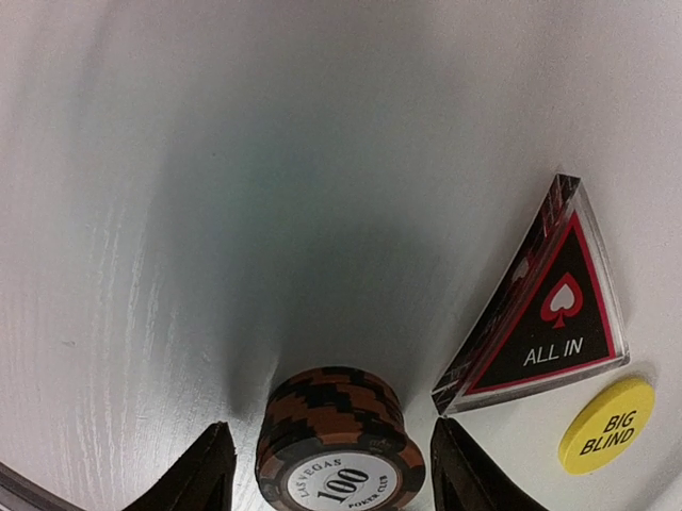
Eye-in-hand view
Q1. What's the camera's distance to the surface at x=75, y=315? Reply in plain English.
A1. Its depth is about 8.6 cm.

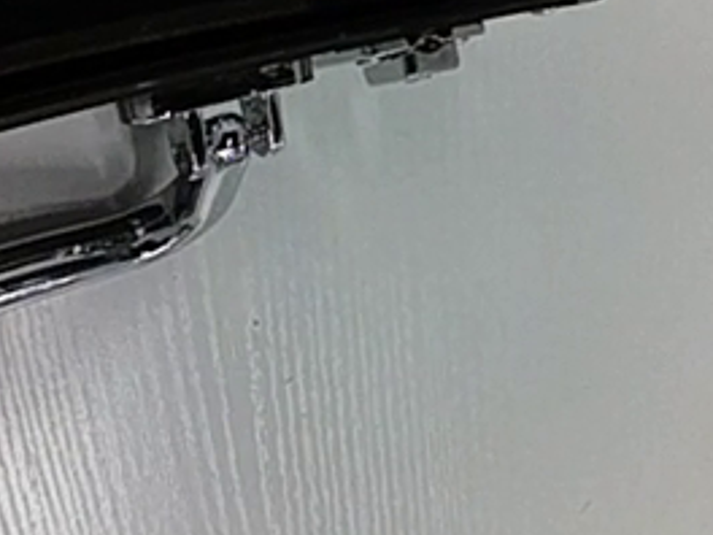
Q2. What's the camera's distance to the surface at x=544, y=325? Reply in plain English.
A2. Its depth is about 25.1 cm.

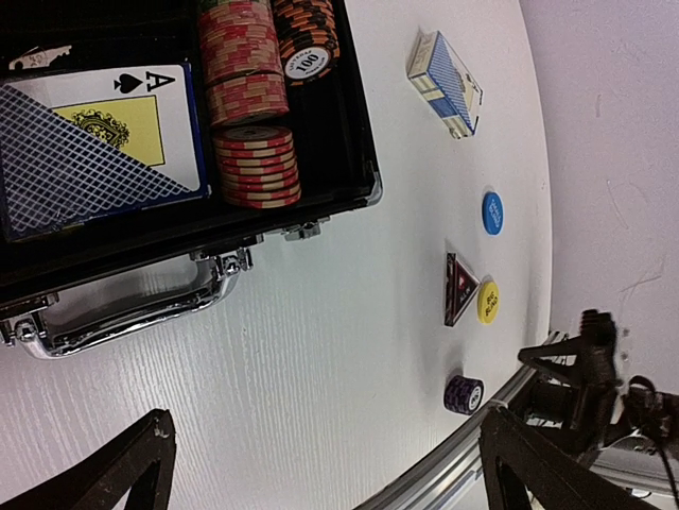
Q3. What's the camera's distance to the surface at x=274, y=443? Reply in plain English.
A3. Its depth is about 21.1 cm.

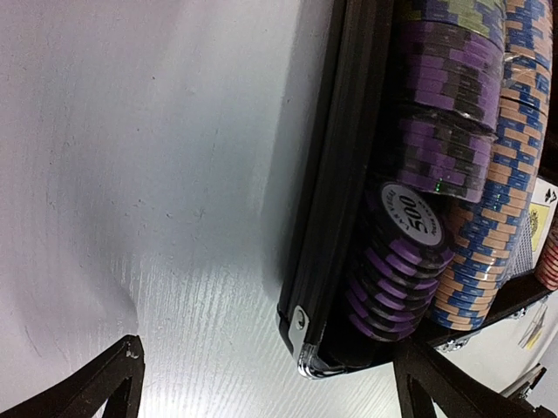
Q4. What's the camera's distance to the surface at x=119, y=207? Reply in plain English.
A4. Its depth is about 8.7 cm.

